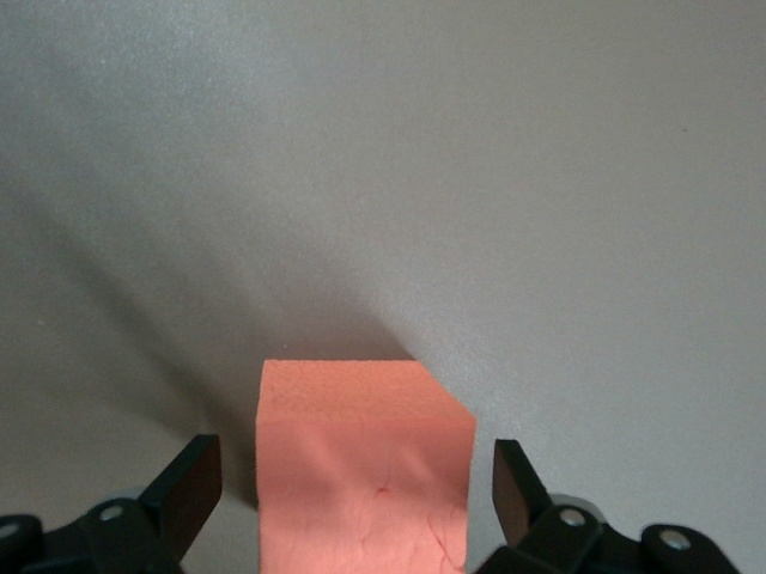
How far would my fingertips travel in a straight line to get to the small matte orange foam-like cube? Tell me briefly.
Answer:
52 mm away.
